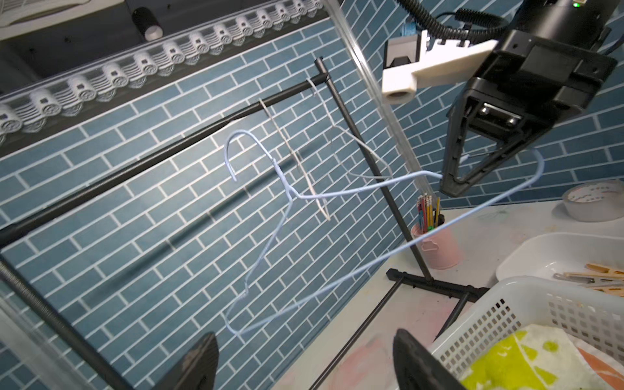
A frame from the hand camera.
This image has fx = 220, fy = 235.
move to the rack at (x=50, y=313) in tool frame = Left: 0.34 m / down: 0.16 m / forward: 0.14 m.
